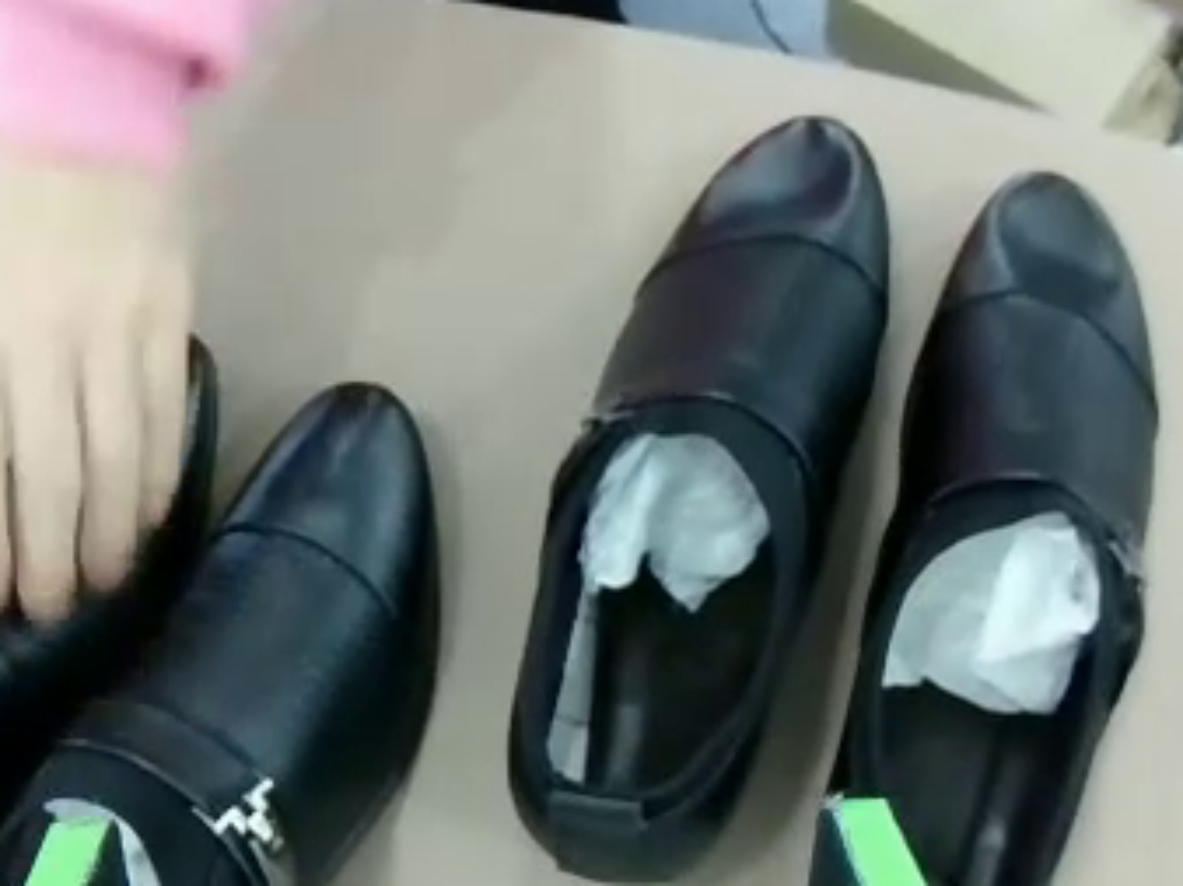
Tell me if the black shoe near column 757, row 320 would slide into a 5.2 in opening without touching the sides. Return a boolean. Answer: true
Could you estimate how far the black shoe near column 757, row 320 is from the camera (inches)? Number only. Answer: 14.8
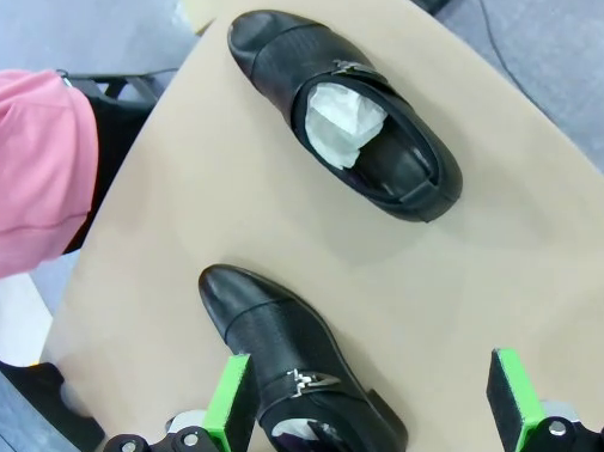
Could you estimate how far the black shoe near column 406, row 170 is from the camera (inches)? Number only. Answer: 12.8
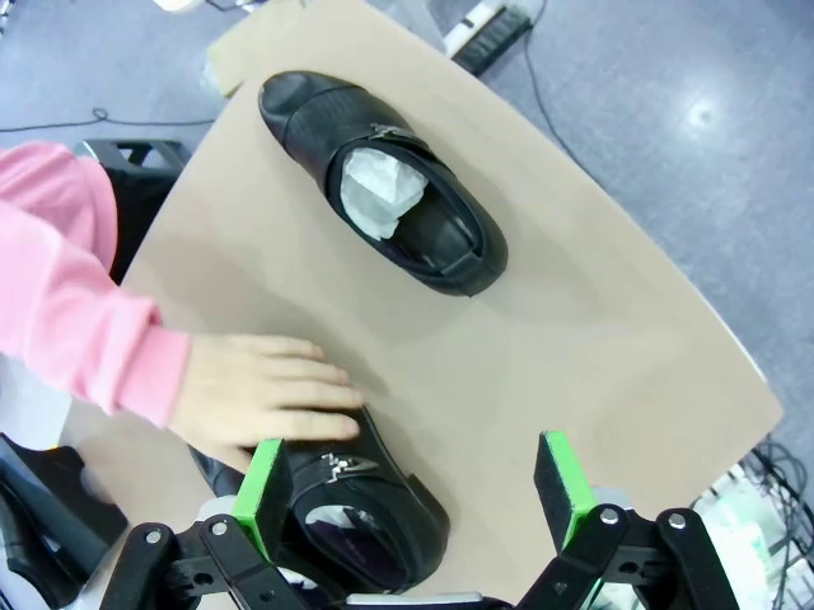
Could you estimate how far the black shoe near column 445, row 242 is from the camera (inches)? Number only. Answer: 12.9
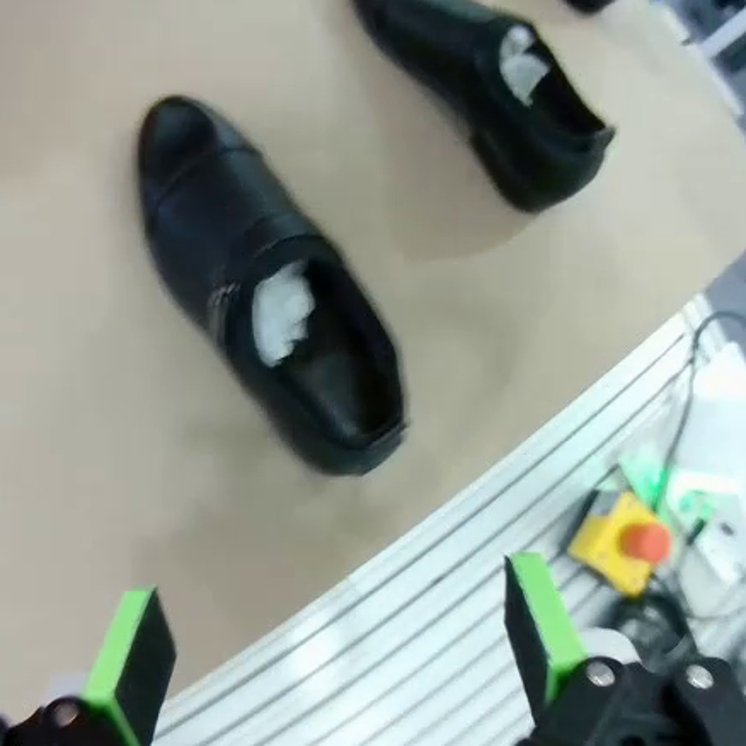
Could you estimate how far the shoe near column 244, row 263 is from the camera (inches)? Number only. Answer: 12.3
